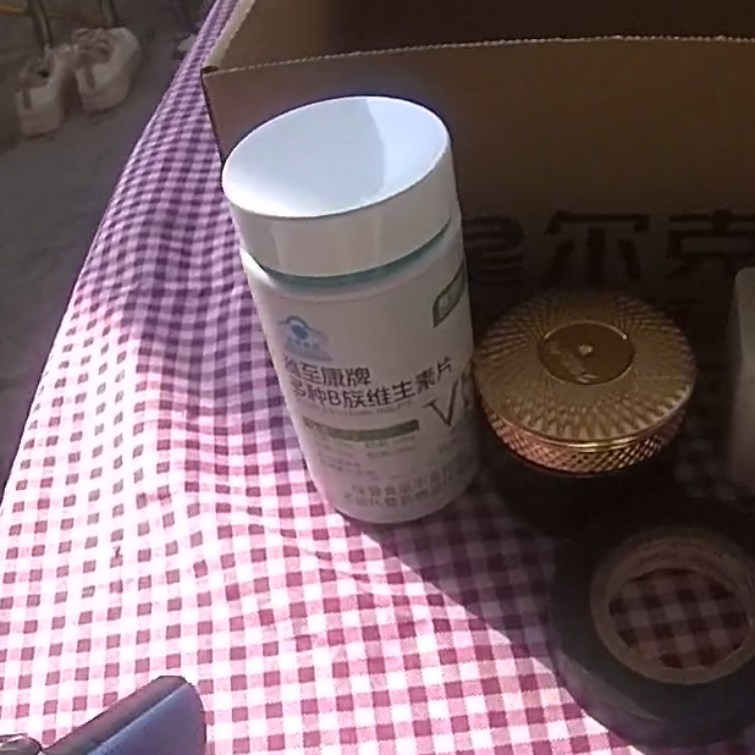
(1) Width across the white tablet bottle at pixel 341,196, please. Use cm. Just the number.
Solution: 4.4
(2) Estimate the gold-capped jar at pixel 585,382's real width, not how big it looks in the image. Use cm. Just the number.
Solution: 5.2
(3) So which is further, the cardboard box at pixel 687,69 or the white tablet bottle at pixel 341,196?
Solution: cardboard box
